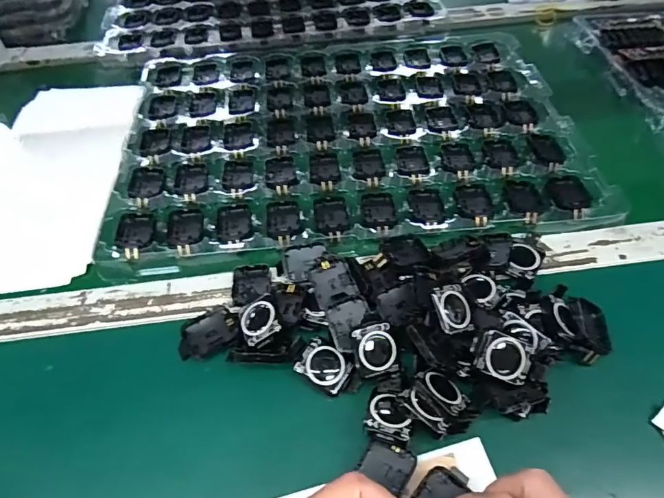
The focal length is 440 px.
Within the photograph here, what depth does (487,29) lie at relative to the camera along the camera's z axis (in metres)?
0.63

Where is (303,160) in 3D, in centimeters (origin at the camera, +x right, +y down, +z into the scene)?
(-3.0, -9.4, 46.4)

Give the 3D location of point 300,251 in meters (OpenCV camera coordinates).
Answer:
(-0.028, 0.002, 0.386)

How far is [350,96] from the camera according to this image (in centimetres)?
53.3

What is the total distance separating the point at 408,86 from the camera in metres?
0.54

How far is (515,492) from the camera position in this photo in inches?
8.19

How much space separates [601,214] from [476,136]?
15.0cm

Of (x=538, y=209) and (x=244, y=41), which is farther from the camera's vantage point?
(x=244, y=41)

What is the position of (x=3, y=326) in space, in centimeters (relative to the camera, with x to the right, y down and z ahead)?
(-27.1, 6.4, 36.1)

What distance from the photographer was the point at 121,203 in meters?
0.44

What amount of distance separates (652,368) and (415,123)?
0.32 metres

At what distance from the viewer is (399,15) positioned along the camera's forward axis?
24.83 inches

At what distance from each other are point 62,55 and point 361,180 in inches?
19.71

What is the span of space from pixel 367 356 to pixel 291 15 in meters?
0.54

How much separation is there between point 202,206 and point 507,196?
0.974 ft

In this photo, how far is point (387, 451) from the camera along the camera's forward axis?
289mm

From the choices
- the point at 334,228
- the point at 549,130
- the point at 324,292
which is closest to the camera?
the point at 324,292

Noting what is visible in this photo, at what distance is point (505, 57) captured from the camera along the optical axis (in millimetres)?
575

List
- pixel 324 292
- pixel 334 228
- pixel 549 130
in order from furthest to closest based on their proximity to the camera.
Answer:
1. pixel 549 130
2. pixel 334 228
3. pixel 324 292

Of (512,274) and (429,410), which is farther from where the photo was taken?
(512,274)

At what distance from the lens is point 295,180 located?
0.45 m

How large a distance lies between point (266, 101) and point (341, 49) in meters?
0.14
